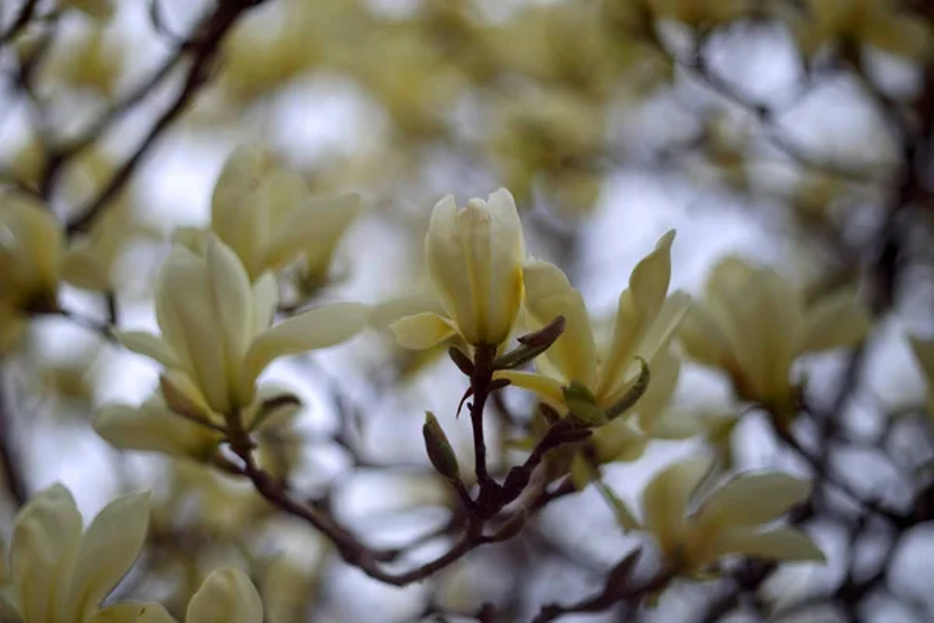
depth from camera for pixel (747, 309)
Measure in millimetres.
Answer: approx. 646 mm
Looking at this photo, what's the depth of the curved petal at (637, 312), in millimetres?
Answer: approx. 529 mm
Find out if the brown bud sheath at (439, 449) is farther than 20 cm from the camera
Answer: yes
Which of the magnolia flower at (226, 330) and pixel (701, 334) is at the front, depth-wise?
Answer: the magnolia flower at (226, 330)
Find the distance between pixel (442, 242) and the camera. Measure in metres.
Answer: approx. 0.519 m
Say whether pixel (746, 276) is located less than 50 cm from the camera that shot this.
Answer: no
